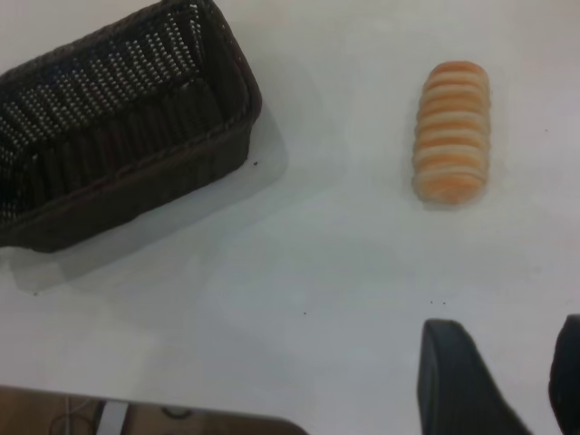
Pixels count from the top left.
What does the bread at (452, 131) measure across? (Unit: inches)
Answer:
Something like 2.5 inches.
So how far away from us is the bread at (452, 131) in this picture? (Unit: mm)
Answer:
The camera is 476 millimeters from the bread at (452, 131).
